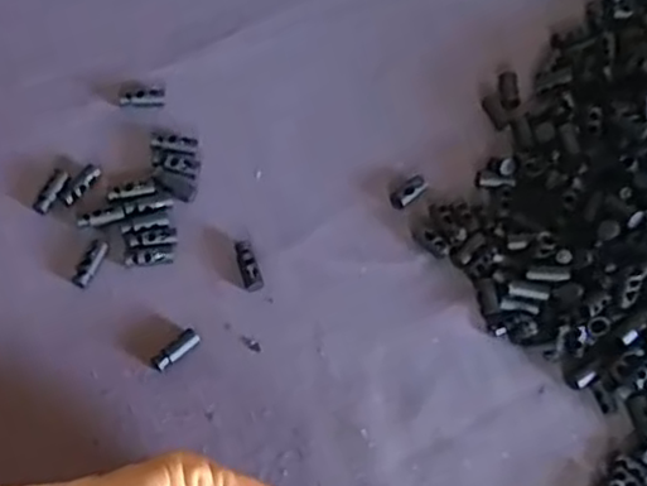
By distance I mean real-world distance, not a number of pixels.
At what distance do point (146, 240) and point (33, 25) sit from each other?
5.86 inches

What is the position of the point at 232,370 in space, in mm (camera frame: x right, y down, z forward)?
(-43, 60, 377)

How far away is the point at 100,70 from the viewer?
1.457 feet

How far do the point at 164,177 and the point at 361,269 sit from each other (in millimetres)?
109

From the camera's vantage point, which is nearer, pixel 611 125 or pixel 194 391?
pixel 194 391

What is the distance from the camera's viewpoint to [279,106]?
45.1 cm

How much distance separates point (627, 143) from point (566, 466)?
0.157m

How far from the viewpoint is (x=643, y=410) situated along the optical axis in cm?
39.0

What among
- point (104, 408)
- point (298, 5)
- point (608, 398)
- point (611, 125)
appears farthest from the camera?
point (298, 5)

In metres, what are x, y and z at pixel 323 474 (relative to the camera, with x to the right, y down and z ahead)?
(0.000, 0.103, 0.359)

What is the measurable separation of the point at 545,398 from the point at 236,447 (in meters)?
0.144

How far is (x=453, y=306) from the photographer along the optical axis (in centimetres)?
40.6

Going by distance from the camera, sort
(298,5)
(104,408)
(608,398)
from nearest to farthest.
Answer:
(104,408)
(608,398)
(298,5)

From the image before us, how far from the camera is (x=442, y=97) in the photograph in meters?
0.462

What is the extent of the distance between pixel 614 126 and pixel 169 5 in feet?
0.793

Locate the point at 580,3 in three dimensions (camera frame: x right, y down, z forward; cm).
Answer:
(13.8, -13.1, 50.6)

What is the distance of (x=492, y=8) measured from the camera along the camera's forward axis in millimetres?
499

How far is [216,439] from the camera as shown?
0.360 metres

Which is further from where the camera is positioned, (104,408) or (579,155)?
(579,155)

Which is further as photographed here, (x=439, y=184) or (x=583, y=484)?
(x=439, y=184)

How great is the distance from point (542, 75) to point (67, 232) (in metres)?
0.266

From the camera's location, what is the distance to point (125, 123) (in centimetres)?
43.0

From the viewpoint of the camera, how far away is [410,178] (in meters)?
0.436
